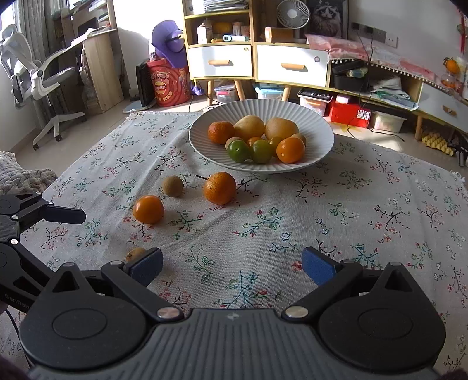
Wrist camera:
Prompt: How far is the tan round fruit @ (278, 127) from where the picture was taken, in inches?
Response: The depth is 11.1 inches.

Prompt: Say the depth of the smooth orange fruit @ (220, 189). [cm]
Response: 23.1 centimetres from the camera.

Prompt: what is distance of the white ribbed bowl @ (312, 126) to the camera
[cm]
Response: 31.0 centimetres.

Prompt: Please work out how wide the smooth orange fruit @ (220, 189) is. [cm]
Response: Roughly 3.6 centimetres.

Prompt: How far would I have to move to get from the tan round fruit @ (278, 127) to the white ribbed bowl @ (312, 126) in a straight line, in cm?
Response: It's about 7.0 centimetres.

